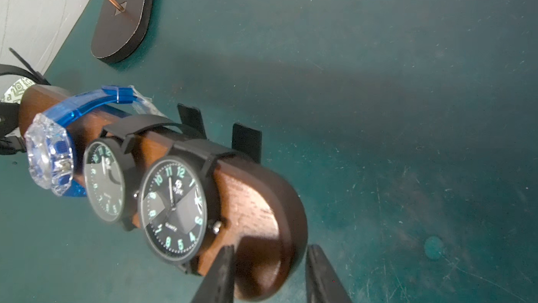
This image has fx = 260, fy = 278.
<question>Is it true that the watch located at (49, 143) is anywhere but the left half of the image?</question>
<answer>no</answer>
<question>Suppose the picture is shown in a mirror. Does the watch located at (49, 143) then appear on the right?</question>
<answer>yes</answer>
